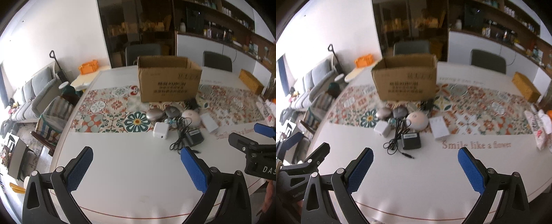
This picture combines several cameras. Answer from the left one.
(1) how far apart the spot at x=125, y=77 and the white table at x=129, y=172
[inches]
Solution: 21.1 in.
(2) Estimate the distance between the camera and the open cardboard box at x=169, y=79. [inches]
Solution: 13.1 in.
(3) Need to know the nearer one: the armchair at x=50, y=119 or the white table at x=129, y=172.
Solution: The white table.
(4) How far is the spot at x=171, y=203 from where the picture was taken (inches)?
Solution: 7.3 in.
